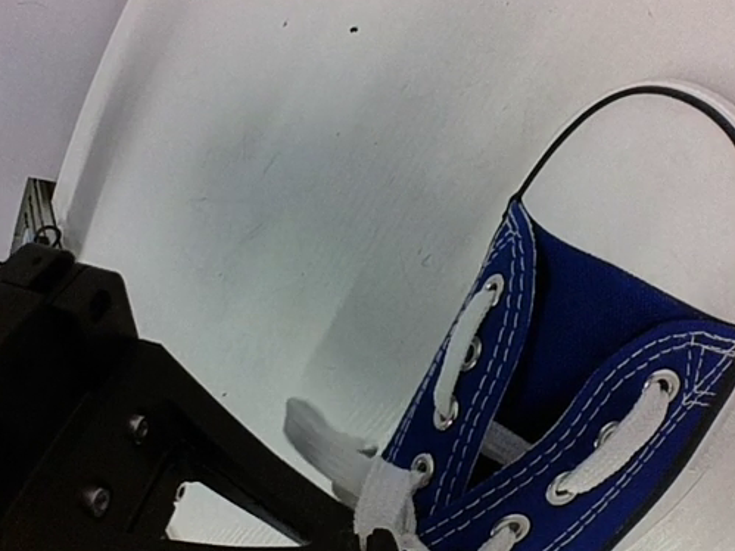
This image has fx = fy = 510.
1. How far does the camera sit from point 30,3?
Roughly 42.0 centimetres.
2. Find out if point 622,6 is farther than 10 centimetres from the camera
Yes.
3. Is point 732,234 or point 30,99 the nearer one?
Point 732,234.
